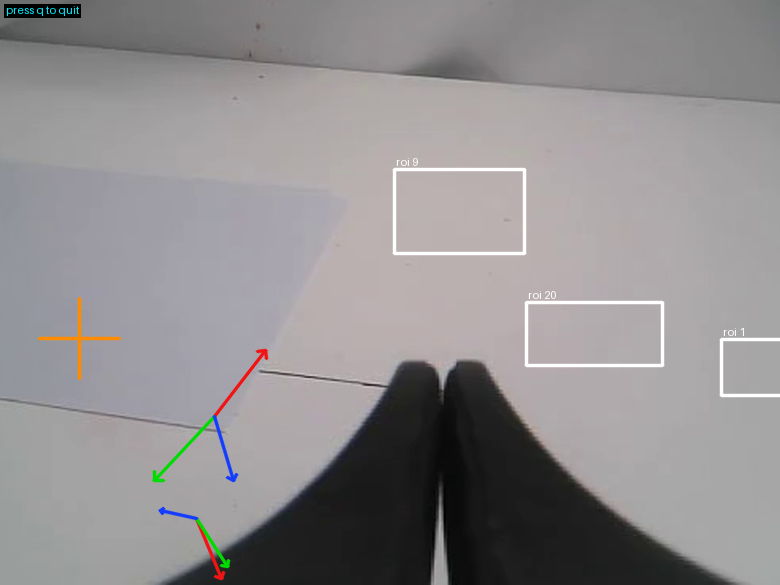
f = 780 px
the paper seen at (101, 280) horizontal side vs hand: left
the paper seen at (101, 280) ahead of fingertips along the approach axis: 301 mm
